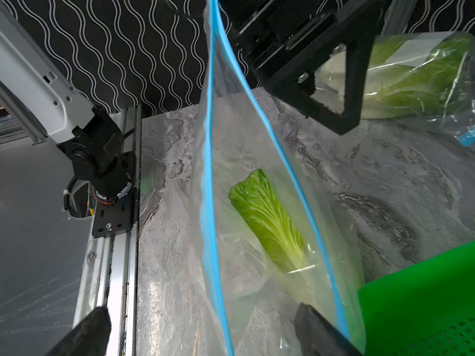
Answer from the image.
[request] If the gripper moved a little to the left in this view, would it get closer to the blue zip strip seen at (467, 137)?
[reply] no
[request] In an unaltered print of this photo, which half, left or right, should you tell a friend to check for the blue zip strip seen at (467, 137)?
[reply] right
